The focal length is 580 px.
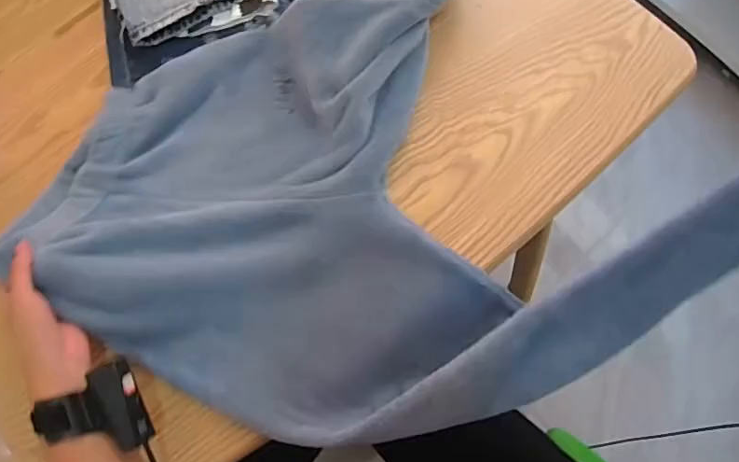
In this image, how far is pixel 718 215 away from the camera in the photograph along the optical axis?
319 mm

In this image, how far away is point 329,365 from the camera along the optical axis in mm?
464

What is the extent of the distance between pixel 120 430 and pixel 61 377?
6.3 cm

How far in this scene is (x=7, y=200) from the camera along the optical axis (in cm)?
55.1

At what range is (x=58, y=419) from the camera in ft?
1.229

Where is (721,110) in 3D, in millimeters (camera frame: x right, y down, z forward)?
(975, -296, 1340)

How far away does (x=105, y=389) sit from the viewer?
39.3 centimetres

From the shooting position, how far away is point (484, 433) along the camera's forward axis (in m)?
0.671

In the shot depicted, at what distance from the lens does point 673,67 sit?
1.849 ft

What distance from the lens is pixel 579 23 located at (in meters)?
0.600

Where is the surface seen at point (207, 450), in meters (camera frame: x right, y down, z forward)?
(-0.134, 0.190, 0.451)

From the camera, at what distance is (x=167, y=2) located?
59.9cm

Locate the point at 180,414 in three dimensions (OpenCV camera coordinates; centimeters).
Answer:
(-16.1, 16.4, 46.6)
